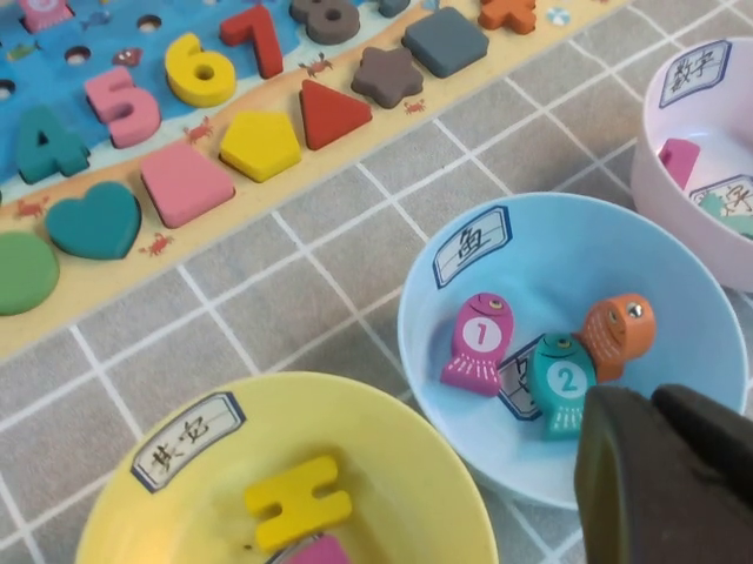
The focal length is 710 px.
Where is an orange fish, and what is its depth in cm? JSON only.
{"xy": [617, 329], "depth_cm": 25.9}
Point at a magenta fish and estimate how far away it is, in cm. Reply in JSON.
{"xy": [475, 343], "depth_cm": 27.6}
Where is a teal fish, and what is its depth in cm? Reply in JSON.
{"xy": [559, 381], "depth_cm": 27.2}
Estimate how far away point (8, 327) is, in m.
0.287
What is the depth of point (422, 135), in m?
0.350
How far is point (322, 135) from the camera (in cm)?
33.8
